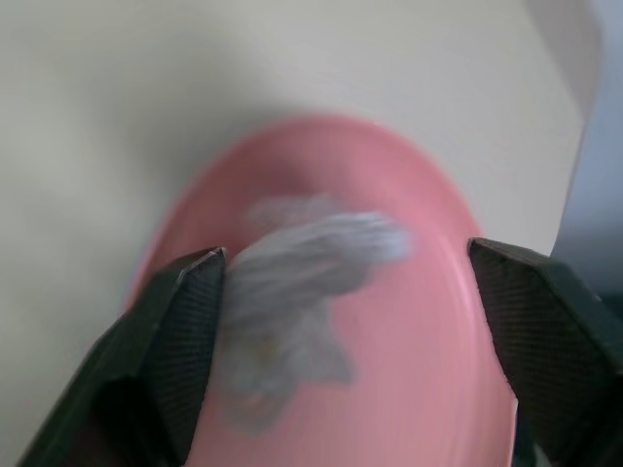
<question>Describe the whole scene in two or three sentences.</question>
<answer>A pink, rounded dish sits on a pale surface, with a crumpled, whitish, partly see-through item lying in it. Two dark gripper fingers reach in from the left and right edges. The picture is blurry, and a bluish-grey area shows at the upper right.</answer>
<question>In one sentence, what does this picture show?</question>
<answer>It shows a blurry close view of a gripper's dark fingers over a pink dish holding a crumpled, whitish, see-through item.</answer>
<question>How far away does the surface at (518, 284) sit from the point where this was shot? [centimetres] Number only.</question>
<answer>7.6</answer>
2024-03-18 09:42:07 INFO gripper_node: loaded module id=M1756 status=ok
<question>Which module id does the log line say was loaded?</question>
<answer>The log line says module M1756 was loaded.</answer>
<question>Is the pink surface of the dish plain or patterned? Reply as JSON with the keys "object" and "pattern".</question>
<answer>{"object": "pink dish", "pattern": "plain"}</answer>
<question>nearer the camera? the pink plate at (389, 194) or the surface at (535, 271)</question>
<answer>surface at (535, 271)</answer>
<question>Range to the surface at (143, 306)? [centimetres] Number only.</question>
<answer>6.5</answer>
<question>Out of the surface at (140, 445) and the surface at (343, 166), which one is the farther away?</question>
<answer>surface at (343, 166)</answer>
